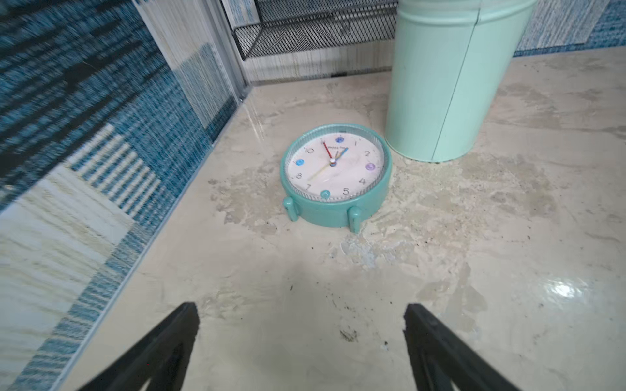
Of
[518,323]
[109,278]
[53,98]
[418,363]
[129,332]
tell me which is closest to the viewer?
[418,363]

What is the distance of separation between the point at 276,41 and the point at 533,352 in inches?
19.40

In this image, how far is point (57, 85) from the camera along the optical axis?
240mm

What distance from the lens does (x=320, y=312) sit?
18.6 cm

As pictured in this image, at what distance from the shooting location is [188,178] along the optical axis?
0.38 meters

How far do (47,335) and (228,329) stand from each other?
21.2 cm

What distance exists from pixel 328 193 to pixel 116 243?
0.942ft

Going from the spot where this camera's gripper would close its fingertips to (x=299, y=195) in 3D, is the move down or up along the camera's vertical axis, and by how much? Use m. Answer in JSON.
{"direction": "up", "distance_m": 0.044}

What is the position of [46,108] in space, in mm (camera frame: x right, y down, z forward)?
(-274, -81, 232)

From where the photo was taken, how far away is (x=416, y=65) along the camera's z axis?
7.97 inches

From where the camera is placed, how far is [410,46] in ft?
0.65

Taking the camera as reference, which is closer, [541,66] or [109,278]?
[109,278]

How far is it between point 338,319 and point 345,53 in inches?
16.67

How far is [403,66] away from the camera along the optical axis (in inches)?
8.50

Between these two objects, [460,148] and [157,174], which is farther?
[157,174]

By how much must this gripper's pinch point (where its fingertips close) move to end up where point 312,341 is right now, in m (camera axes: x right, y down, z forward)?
(0.007, 0.064, 0.080)

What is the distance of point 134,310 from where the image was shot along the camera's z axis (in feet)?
0.76

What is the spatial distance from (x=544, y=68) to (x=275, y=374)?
50.3cm

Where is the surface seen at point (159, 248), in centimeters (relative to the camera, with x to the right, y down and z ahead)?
(-18.0, 7.0, 27.5)

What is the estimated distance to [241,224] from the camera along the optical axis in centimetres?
26.2

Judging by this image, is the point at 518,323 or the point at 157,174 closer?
the point at 518,323

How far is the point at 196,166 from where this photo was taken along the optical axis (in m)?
0.39

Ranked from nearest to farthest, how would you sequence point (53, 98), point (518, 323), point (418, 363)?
point (418, 363), point (518, 323), point (53, 98)

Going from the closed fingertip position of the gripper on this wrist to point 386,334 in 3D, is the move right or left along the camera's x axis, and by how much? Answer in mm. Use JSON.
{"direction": "right", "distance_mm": 64}

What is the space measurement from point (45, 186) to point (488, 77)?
1.456 ft

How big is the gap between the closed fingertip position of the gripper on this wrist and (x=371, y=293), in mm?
114

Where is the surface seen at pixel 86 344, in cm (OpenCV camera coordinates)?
(-21.8, 14.7, 22.0)
